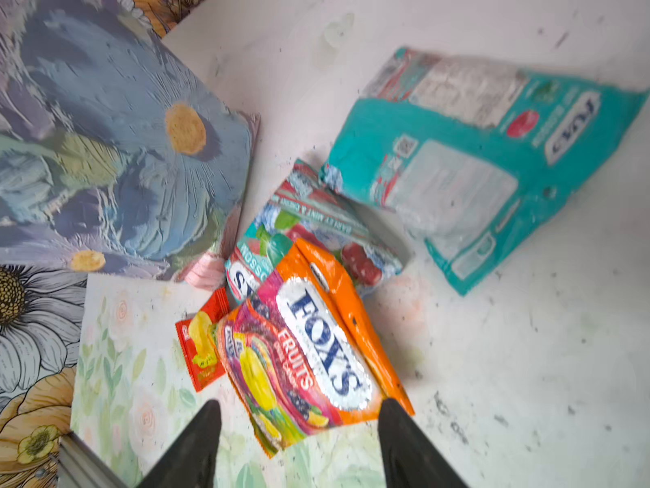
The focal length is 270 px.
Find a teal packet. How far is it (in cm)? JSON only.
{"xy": [471, 143], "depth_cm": 16.4}
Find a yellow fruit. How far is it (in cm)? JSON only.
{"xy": [254, 375], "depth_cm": 23.3}
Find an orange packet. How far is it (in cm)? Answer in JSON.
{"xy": [303, 358], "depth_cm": 21.0}
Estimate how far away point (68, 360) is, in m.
0.563
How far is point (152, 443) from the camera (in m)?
0.372
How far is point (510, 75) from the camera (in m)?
0.172
